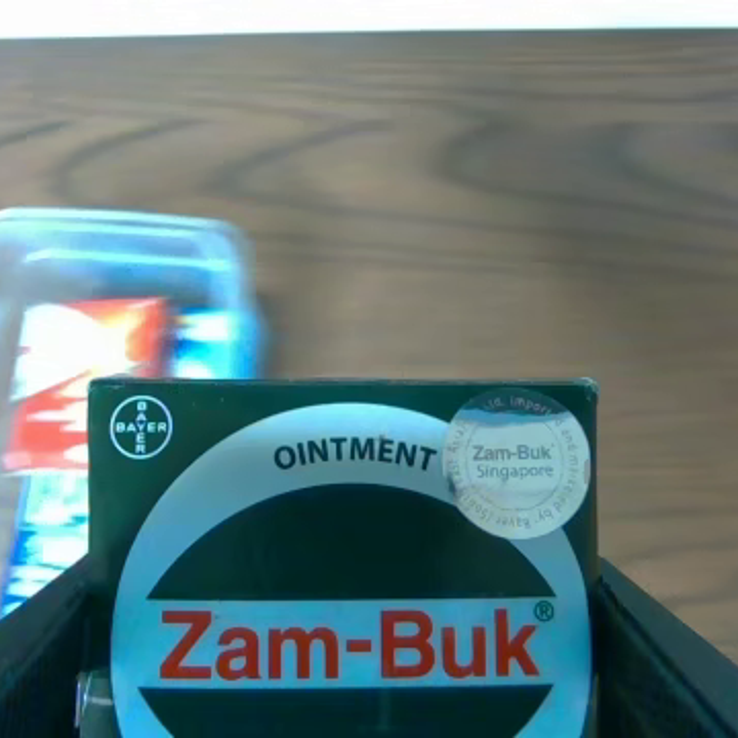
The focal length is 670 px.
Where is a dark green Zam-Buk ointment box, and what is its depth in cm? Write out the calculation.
Pixel: (345, 544)
Opposite edges: (97, 558), (597, 558)
Span in the image = 597 - 97 = 500 px
Physical span ~ 5.8 cm
Depth = focal length * physical span / span in the image = 670 * 5.8 / 500 = 7.8 cm
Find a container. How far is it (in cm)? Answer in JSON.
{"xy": [89, 242], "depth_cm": 31.0}
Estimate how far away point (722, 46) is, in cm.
38.9
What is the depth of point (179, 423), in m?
0.08
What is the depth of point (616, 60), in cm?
39.5
